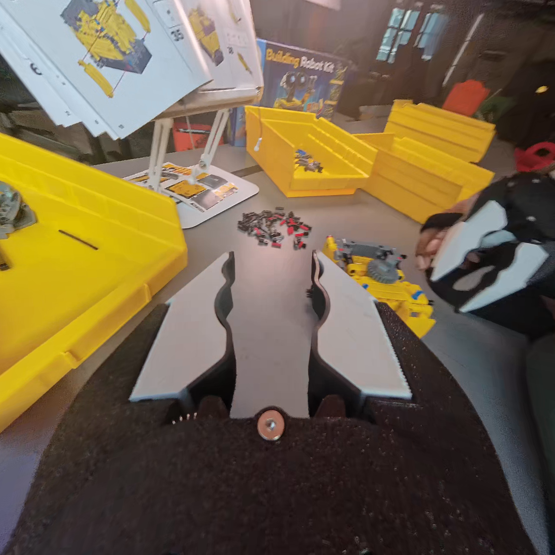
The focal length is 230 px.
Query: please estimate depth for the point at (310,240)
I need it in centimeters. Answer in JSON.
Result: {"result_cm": 40.8}
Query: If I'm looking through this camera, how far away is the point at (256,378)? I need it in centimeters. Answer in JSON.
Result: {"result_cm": 22.8}
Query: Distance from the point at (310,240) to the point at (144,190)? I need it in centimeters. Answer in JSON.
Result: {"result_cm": 25.8}
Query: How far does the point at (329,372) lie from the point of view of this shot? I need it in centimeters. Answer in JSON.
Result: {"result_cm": 6.9}
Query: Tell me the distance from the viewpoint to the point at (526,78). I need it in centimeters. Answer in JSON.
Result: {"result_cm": 351.8}
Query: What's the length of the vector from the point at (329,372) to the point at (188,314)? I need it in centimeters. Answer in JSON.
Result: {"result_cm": 5.4}
